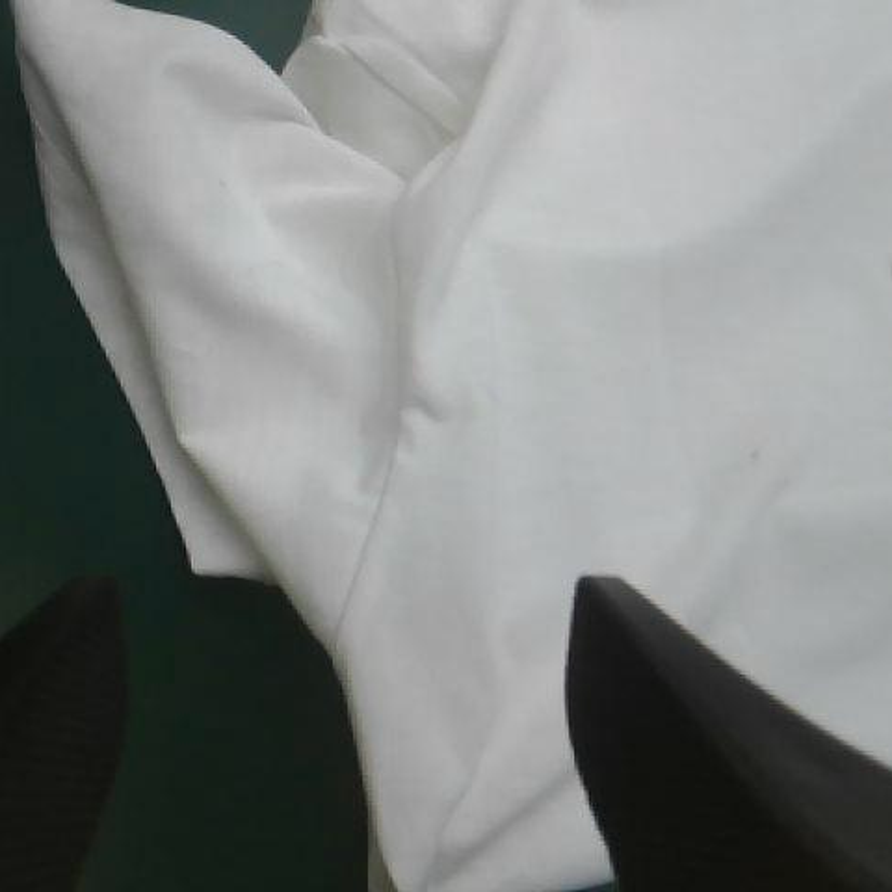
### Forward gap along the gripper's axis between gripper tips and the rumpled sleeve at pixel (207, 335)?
Something like 12.6 centimeters.

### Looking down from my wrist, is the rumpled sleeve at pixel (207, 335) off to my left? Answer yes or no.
yes

